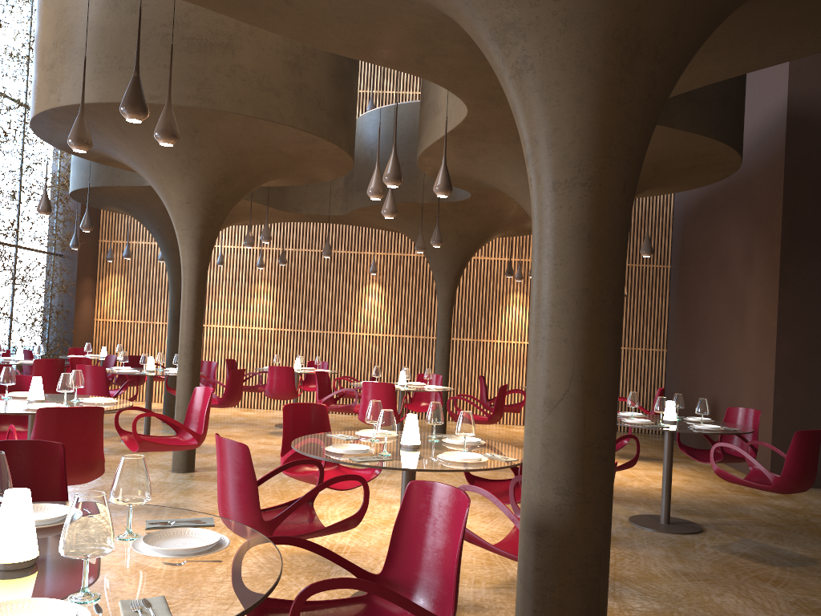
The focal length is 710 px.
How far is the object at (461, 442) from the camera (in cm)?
538.0
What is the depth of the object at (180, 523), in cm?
278.2
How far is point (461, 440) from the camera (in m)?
5.367
